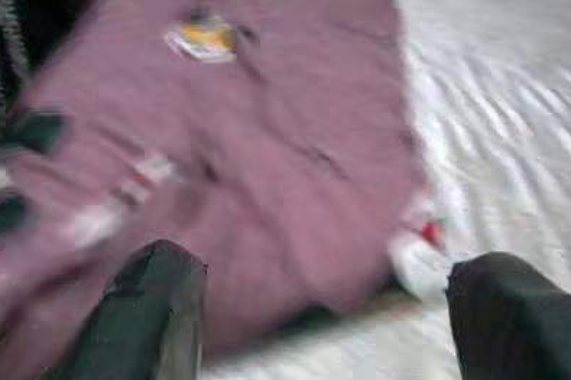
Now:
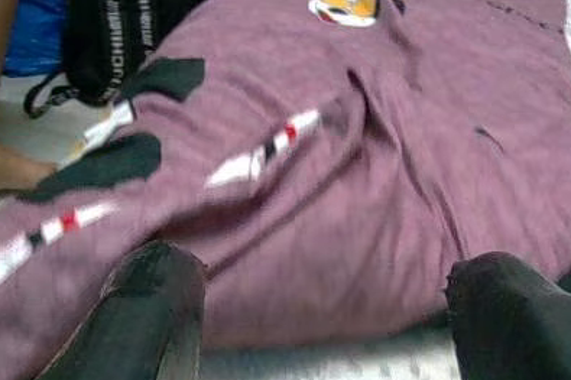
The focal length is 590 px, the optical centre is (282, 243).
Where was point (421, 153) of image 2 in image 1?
[259, 188]
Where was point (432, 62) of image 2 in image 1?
[280, 90]
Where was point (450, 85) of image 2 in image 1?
[296, 111]
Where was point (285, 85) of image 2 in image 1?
[146, 129]
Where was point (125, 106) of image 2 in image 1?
[1, 168]
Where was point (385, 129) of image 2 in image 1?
[222, 174]
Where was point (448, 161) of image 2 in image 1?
[284, 190]
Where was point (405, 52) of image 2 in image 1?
[255, 83]
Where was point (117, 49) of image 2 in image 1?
out of view
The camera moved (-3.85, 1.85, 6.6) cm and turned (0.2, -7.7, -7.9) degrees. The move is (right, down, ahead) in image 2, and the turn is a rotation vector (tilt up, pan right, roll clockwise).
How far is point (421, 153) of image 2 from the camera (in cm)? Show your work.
Same point in image 1: (259, 188)
Lens distortion: small
With the camera's turn undone = (259, 188) rotated by (-0.2, 7.7, 7.9) degrees = (346, 193)
Parallax in x = 346 - 421 = -75 px
Pixels from centre = 346 - 282 = 64 px
Depth = (focal length × move right - pixels from centre × move ahead) / parallax = (590 × (-3.85) - 64 × 6.6) / (-75) = (-2271.5 - 422.4) / (-75) = -2693.9 / (-75) = 35.9 cm
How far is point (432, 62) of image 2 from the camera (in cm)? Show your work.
Same point in image 1: (280, 90)
Lens distortion: small
With the camera's turn undone = (280, 90) rotated by (-0.2, 7.7, 7.9) degrees = (381, 97)
Parallax in x = 381 - 432 = -51 px
Pixels from centre = 381 - 282 = 99 px
Depth = (focal length × move right - pixels from centre × move ahead) / parallax = (590 × (-3.85) - 99 × 6.6) / (-51) = (-2271.5 - 653.4) / (-51) = -2924.9 / (-51) = 57.4 cm
